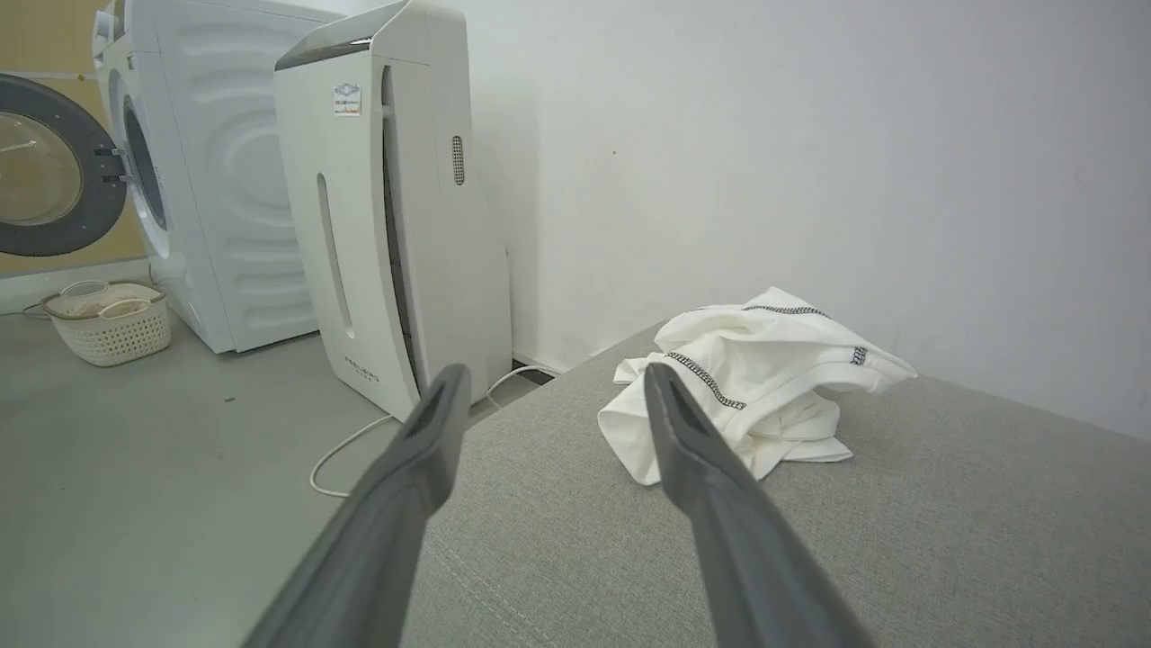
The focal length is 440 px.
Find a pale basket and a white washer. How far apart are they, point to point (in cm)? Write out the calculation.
Pale basket: at (112, 329), depth ≈ 119.3 cm
White washer: at (206, 179), depth ≈ 113.8 cm
Offset in the image plane ≈ 52.3 cm
Depth offset = 119.3 - 113.8 = 5.5 cm
Distance = sqrt(offset in the image plane^2 + depth offset^2) = sqrt(52.3^2 + 5.5^2) = 52.6 cm
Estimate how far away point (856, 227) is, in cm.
64.4
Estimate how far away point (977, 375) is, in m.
0.603
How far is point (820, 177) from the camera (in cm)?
65.5
